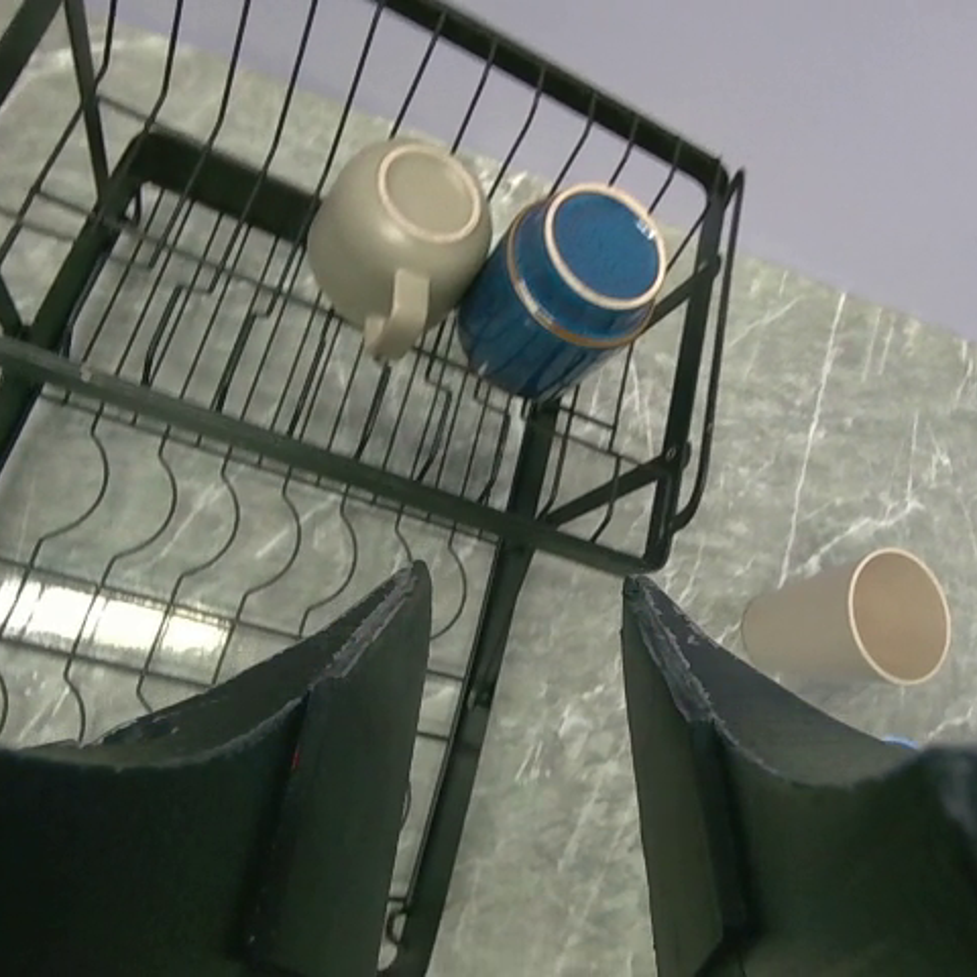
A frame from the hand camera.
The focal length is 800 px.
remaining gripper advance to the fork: No fork in view
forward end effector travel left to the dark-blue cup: 16 cm
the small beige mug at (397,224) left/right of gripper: Left
